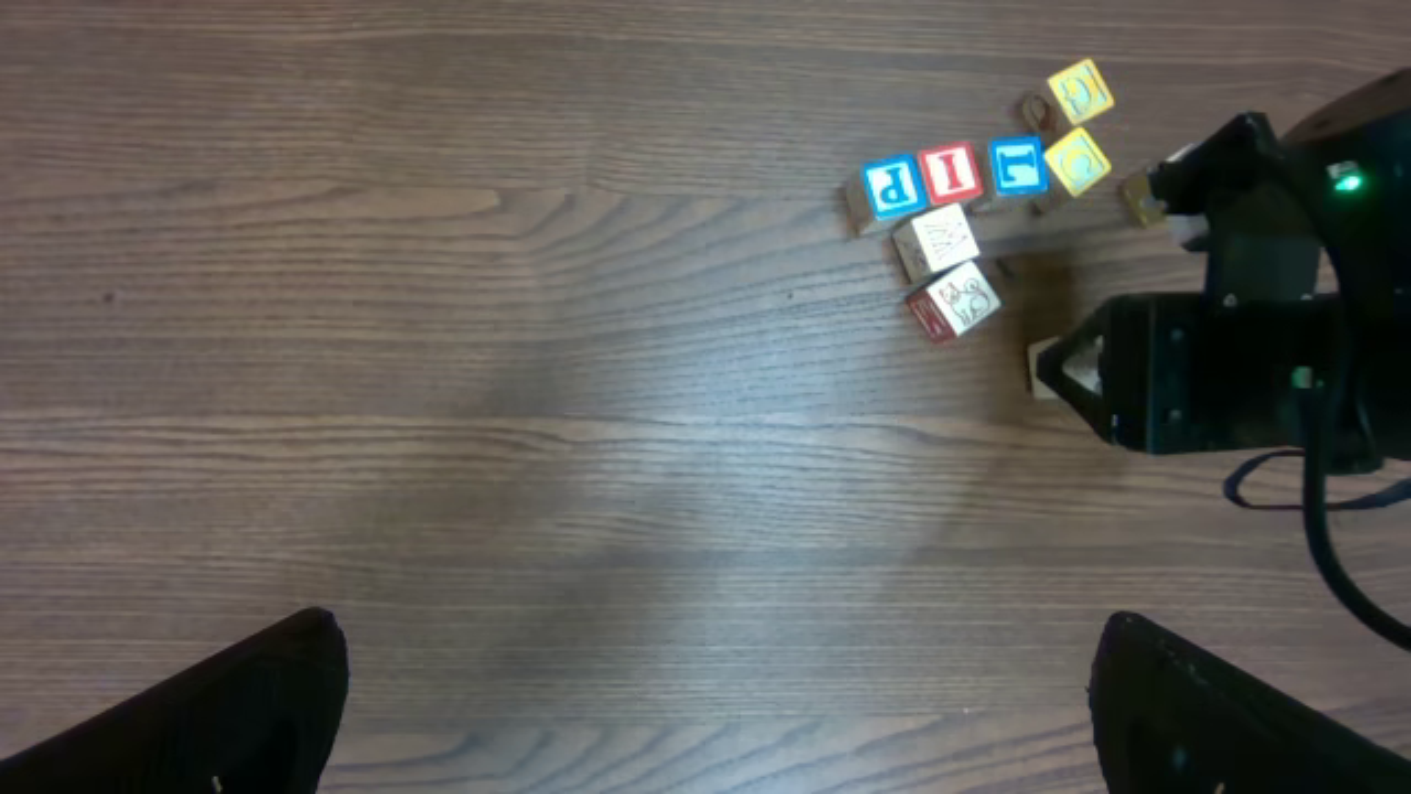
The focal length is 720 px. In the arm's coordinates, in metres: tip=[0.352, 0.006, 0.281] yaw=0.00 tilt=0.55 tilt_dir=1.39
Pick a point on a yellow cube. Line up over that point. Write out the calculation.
Yellow cube: pixel (1081, 89)
Spot straight below the gripper: (646, 508)
Error right in the picture ≈ 0.233 m
Error up in the picture ≈ 0.230 m
Picture right, in the arm's axes = (cos(yaw), sin(yaw)) = (cos(0.00), sin(0.00)) = (1.000, 0.000)
Picture up, in the arm's axes = (-sin(yaw), cos(yaw)) = (0.000, 1.000)
Move = error right × picture right + error up × picture up = 0.233 × (1.000, 0.000) + 0.230 × (0.000, 1.000) = (0.233, 0.230) m
Goal = tip + move = (0.352, 0.006) + (0.233, 0.230) = (0.585, 0.236) m
Distance to move = √(0.233² + 0.230²) = 0.327 m
Lined up already (within 0.02 m)? 0.327 ≥ 0.02, so no
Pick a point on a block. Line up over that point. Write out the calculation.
Block: pixel (933, 239)
Spot straight below the gripper: (646, 508)
Error right in the picture ≈ 0.147 m
Error up in the picture ≈ 0.142 m
Picture right, in the arm's axes = (cos(yaw), sin(yaw)) = (cos(0.00), sin(0.00)) = (1.000, 0.000)
Picture up, in the arm's axes = (-sin(yaw), cos(yaw)) = (0.000, 1.000)
Move = error right × picture right + error up × picture up = 0.147 × (1.000, 0.000) + 0.142 × (0.000, 1.000) = (0.147, 0.142) m
Goal = tip + move = (0.352, 0.006) + (0.147, 0.142) = (0.499, 0.148) m
Distance to move = √(0.147² + 0.142²) = 0.204 m
Lined up already (within 0.02 m)? 0.204 ≥ 0.02, so no
